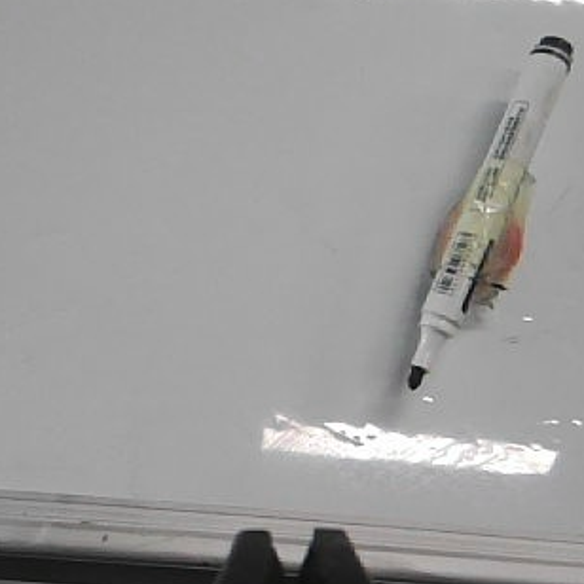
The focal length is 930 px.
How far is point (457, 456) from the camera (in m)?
0.328
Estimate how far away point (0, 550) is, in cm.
30.1
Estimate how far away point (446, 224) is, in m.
0.335
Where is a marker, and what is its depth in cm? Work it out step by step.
Position in the image: (486, 237)
Opposite edges: (448, 337), (562, 38)
Size in the image = √((562 - 448)² + (337 - 38)²) = 320 px
True size ≈ 11.5 cm
Depth = focal length · true size / size in the image = 930 · 11.5 / 320 = 33.4 cm
